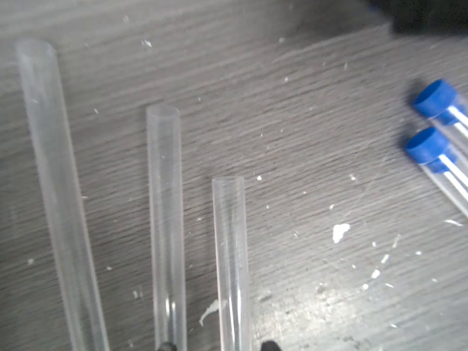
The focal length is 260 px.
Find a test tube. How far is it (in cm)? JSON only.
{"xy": [45, 110], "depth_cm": 12.3}
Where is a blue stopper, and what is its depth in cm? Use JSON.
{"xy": [428, 144], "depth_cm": 12.9}
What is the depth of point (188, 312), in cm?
12.7
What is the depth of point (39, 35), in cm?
12.4
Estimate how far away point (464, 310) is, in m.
0.141
